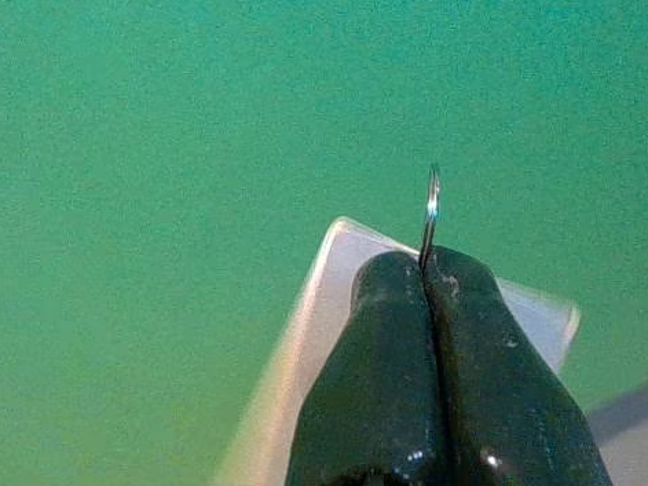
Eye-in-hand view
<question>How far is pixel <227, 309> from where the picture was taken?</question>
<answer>9.0 in</answer>
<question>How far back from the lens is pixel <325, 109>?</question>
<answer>8.1 in</answer>
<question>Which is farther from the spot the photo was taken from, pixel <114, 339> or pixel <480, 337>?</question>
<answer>pixel <114, 339></answer>
